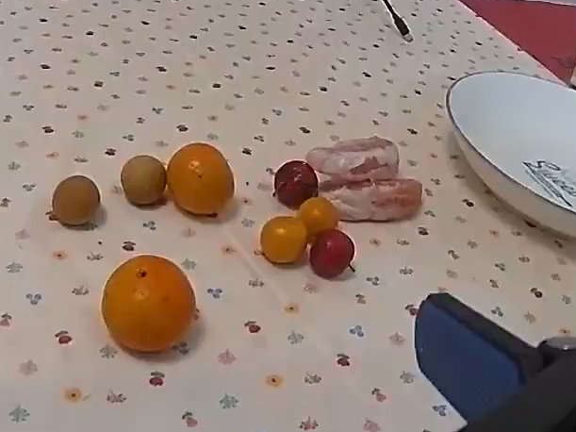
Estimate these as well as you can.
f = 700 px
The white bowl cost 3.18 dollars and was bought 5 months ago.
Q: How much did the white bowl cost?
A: 3.18 dollars
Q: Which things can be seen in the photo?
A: oranges, small red, yellow and brown round fruits, pinkish sausage-like pieces, a white bowl, a cable end, a dark gripper
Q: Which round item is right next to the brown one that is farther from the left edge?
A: an orange
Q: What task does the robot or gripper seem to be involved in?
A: picking up food items from a table
Q: Compute the depth of the large orange seen at 147,303 in camera coordinates.
A: 11.6 inches
